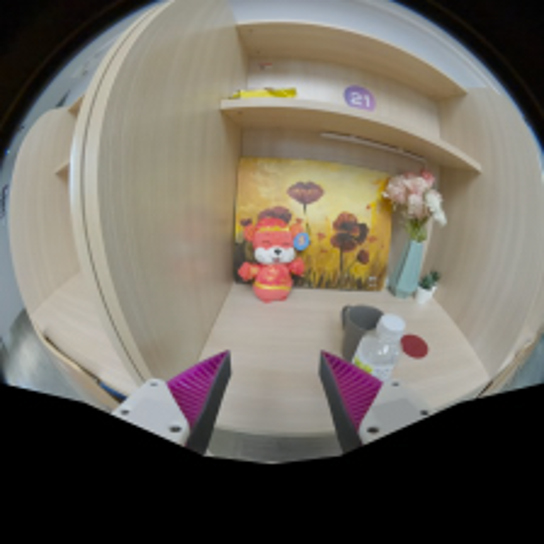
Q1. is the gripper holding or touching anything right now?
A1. No, the jaws are open with nothing between them.

Q2. Tell me how far into the scene the glossy yellow picture panel located at (x=333, y=214) sits, measured from the camera.
A2. about 60.8cm

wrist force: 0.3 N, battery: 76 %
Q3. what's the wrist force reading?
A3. The wrist force reads 0.3 N.

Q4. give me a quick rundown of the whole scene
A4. A pale wood desk cubicle has a red plush toy in front of a yellow poppy picture, with a teal vase of pink and white flowers and a small potted plant to the right. Nearer the gripper are a dark grey mug, a clear bottle and a dark red disc. The shelf above has something yellow on it and a purple round sticker marked 21.

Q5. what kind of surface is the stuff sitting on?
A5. A pale wood desk in a cubicle with a shelf.

